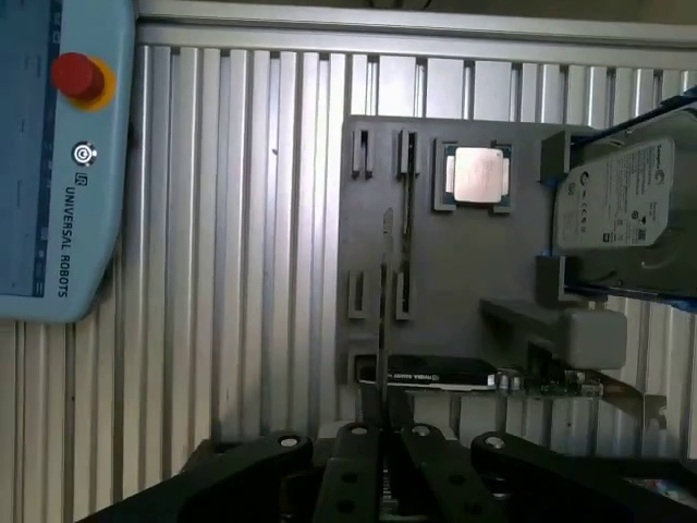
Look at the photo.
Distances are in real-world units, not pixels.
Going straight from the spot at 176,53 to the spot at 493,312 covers 0.33 meters.
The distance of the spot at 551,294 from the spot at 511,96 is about 0.17 meters.
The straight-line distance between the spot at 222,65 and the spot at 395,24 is 0.15 meters.
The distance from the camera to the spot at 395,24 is 0.35 meters.
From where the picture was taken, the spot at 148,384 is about 0.35 meters away.
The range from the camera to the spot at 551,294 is 0.32 meters.
